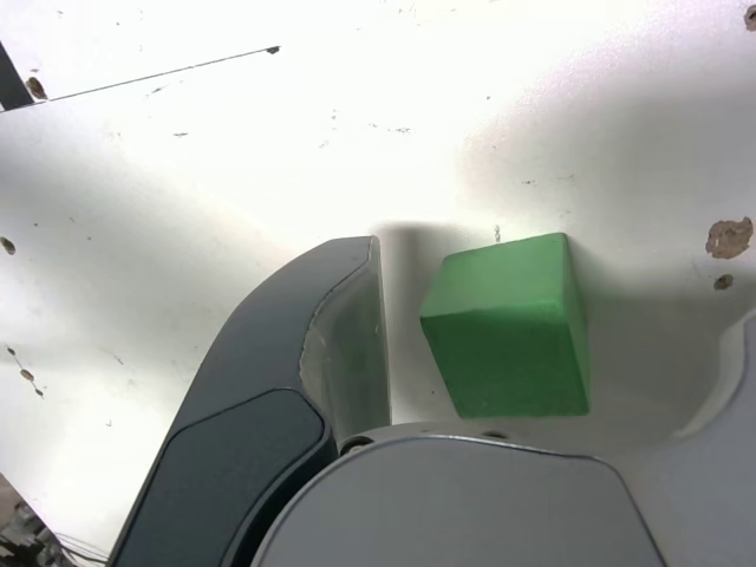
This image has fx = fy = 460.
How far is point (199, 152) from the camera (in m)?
0.175
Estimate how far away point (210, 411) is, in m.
0.074
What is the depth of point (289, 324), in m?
0.089
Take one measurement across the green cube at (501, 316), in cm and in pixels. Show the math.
Physical size ≈ 5.3 cm
Endpoints: (488, 247), (521, 415)
Apparent size = √((521 − 488)² + (415 − 247)²) = 171 px
